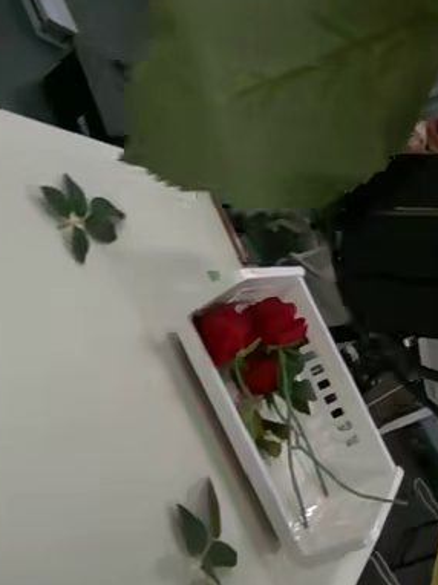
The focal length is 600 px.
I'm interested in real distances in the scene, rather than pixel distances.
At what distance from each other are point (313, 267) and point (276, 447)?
1.391 metres

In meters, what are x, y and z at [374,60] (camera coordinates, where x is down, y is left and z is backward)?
(-0.073, -0.049, -0.194)

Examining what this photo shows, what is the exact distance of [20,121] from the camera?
28.40 inches

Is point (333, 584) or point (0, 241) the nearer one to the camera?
point (0, 241)

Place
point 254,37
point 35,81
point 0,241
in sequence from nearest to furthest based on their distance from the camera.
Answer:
point 254,37, point 0,241, point 35,81

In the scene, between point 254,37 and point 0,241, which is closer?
point 254,37

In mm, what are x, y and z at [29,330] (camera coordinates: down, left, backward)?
(35, 172, -564)

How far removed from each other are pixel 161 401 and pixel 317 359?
33.6 centimetres

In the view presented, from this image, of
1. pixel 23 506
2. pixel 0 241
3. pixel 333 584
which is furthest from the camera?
pixel 333 584

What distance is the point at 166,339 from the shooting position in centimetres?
74.9

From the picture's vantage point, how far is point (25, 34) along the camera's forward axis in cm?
245.3

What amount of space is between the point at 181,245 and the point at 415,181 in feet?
2.355

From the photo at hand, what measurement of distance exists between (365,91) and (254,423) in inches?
24.68

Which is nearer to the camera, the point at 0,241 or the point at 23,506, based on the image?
the point at 23,506

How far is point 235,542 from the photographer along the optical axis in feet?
2.150

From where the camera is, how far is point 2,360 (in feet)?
1.699

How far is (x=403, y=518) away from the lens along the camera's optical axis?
3.189 metres

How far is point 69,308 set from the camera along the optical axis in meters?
0.627

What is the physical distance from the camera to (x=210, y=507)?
2.110 ft

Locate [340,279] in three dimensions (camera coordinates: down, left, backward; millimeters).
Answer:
(-5, -46, -224)

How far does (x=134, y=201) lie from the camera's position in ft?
2.812

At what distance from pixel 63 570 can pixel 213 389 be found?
30.3 centimetres

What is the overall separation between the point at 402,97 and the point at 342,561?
811 millimetres
